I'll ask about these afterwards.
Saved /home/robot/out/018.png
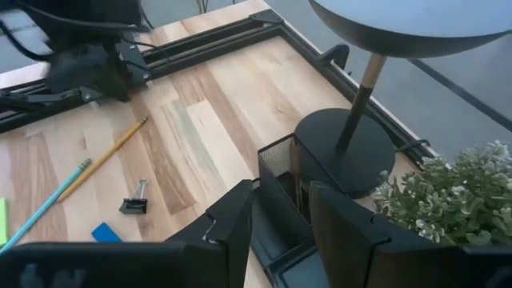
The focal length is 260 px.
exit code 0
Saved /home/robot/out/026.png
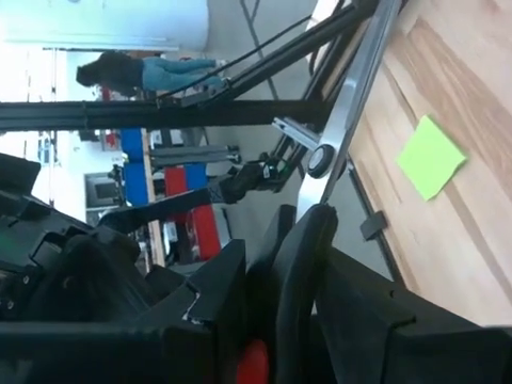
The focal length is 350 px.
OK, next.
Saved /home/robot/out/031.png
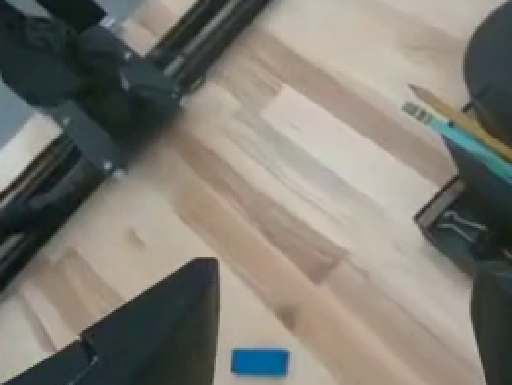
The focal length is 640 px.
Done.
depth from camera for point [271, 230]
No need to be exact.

60 centimetres

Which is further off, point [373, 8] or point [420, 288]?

Point [373, 8]

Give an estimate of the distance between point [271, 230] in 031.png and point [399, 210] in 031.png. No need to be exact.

12 centimetres

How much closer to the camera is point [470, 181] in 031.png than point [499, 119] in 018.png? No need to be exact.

107 centimetres

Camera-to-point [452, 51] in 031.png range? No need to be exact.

59 centimetres

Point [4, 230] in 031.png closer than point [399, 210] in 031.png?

Nope

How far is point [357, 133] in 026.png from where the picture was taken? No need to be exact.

55 centimetres

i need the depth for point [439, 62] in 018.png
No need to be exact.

185 centimetres

